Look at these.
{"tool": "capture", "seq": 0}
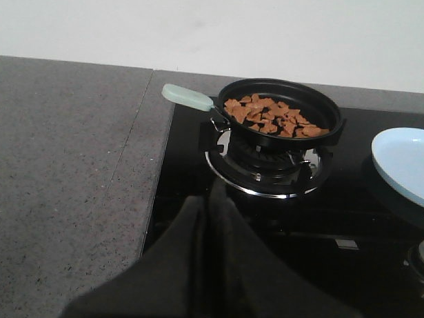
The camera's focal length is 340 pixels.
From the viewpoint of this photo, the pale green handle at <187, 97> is 0.391m away.
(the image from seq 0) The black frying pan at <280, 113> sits 0.463m from the camera.
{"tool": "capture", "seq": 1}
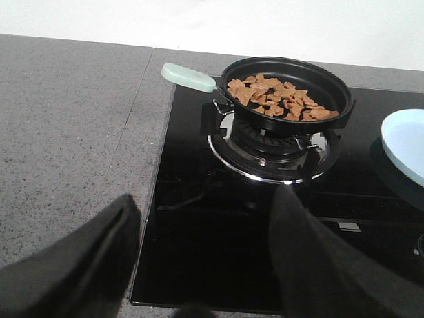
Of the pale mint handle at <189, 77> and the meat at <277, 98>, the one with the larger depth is the meat.
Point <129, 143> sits 0.459m from the camera.
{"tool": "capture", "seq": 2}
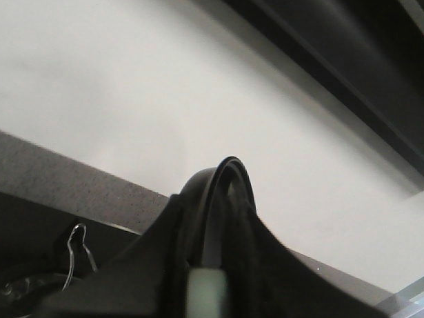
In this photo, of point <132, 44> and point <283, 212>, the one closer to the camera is point <132, 44>.
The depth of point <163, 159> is 0.525m.
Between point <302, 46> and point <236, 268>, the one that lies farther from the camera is point <302, 46>.
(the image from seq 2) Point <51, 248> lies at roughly 0.370m from the camera.
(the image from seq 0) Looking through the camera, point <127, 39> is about 0.669m away.
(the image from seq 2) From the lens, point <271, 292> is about 0.069m away.
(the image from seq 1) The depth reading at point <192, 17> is 0.635m.
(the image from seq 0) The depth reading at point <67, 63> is 0.693m.
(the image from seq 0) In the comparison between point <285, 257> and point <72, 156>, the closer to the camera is point <285, 257>.
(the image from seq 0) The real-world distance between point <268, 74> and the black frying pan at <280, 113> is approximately 0.274m.
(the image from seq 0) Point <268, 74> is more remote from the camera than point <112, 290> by 0.648m.
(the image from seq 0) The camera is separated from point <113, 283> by 0.066m.
